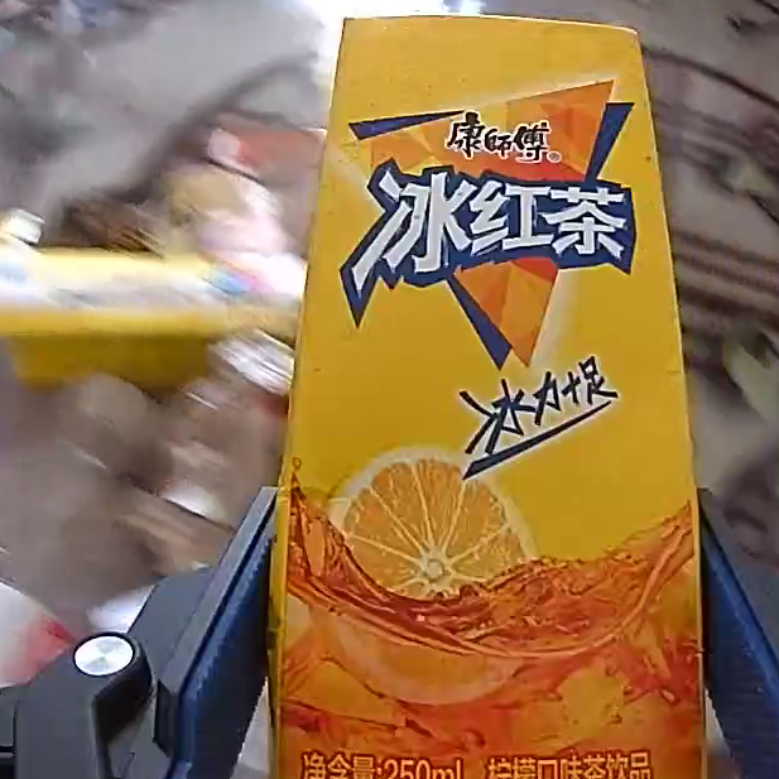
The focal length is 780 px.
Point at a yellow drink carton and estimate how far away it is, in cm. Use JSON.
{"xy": [482, 572], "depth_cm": 9.5}
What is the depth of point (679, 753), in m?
0.086
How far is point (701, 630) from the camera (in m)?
0.094
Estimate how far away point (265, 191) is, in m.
0.309
